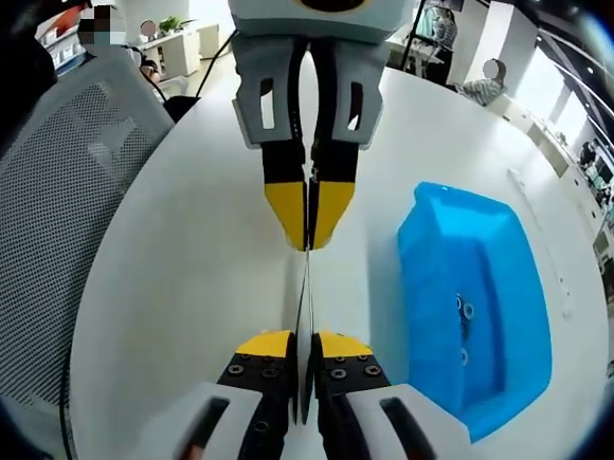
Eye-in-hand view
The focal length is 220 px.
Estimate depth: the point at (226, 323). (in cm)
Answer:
12.5 cm.
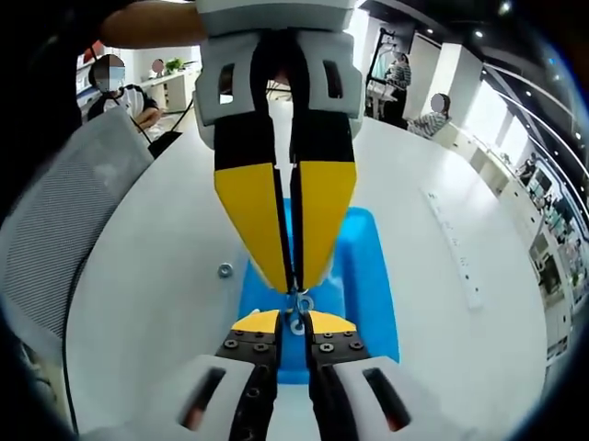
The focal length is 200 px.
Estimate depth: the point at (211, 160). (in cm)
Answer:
32.2 cm.
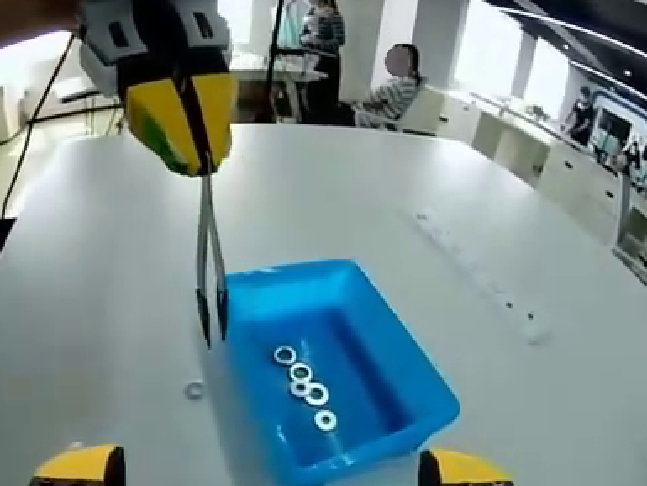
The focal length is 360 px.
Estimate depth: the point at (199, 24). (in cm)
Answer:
15.6 cm.
